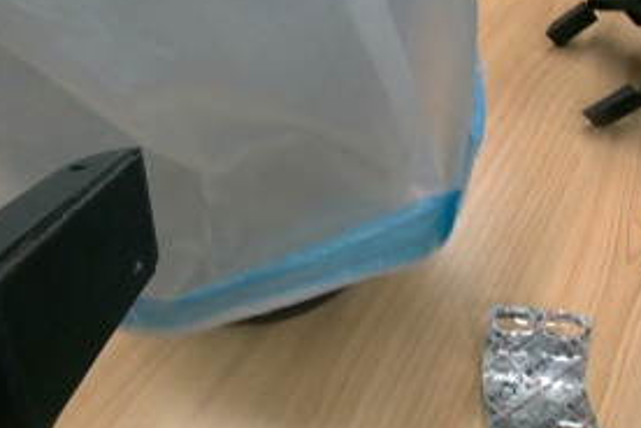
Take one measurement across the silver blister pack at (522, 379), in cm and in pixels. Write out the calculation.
Actual span ≈ 5.6 cm
Edge pixels: (484, 379), (584, 379)
Apparent span = 584 - 484 = 100 px
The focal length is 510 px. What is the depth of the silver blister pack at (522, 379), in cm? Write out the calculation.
Distance from the camera = focal length × actual span / apparent span = 510 × 5.6 / 100 = 28.6 cm
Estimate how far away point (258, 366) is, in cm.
29.9
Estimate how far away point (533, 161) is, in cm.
38.0
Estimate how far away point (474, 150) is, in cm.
19.2
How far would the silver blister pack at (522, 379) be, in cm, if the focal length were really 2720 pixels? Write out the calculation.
Distance from the camera = focal length × actual span / apparent span = 2720 × 5.6 / 100 = 152.3 cm
